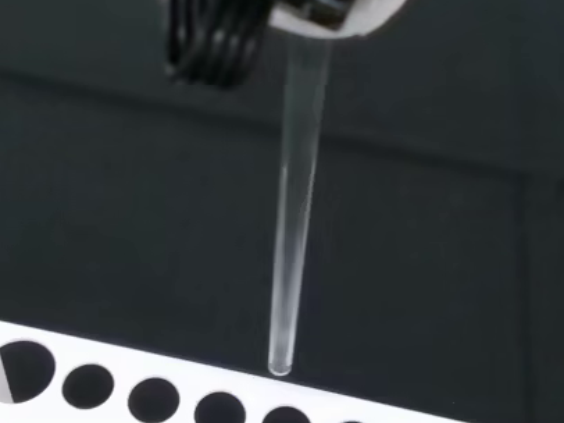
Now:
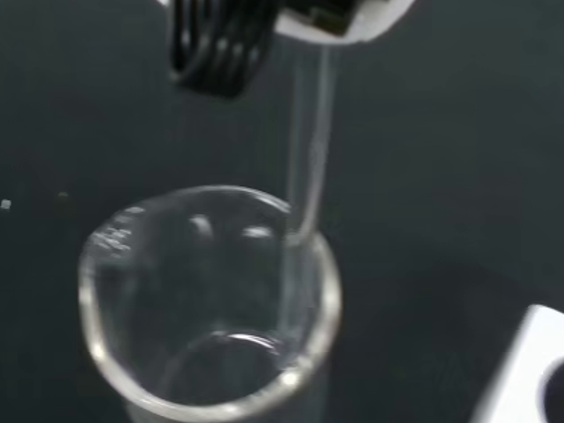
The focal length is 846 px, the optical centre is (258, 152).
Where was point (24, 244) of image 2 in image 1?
out of view
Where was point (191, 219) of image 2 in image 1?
out of view
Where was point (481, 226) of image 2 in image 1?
[15, 289]
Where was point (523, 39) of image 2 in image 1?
[51, 156]
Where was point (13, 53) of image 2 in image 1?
out of view
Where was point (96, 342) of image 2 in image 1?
out of view
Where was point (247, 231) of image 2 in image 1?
out of view
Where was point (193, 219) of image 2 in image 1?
out of view
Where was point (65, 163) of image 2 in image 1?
out of view
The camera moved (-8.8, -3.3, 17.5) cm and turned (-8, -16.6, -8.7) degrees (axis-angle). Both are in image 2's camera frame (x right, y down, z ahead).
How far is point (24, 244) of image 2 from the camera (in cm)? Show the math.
Match in image 1: out of view, so can't triangulate
Depth ≈ 35.0 cm
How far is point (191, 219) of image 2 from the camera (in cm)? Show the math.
Match in image 1: out of view, so can't triangulate
Depth ≈ 25.2 cm
